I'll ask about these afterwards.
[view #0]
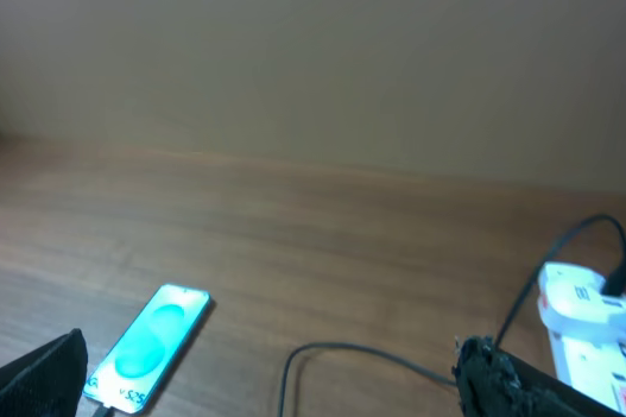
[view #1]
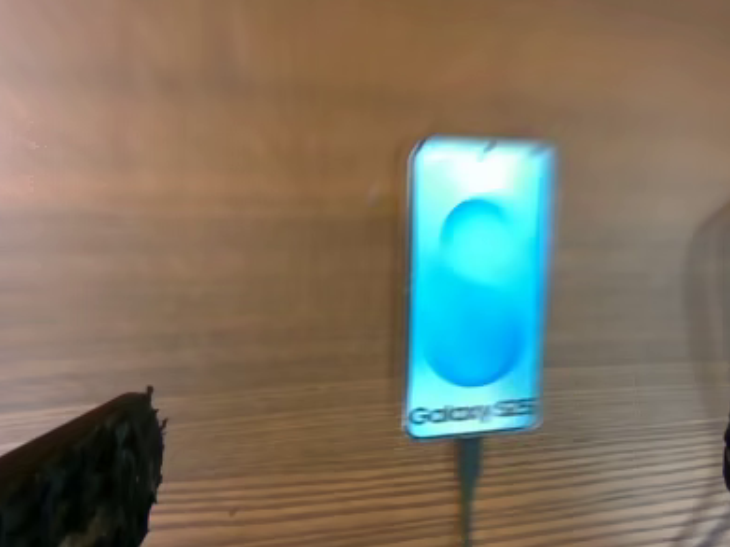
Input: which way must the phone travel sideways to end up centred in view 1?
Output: left
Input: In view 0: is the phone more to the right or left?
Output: left
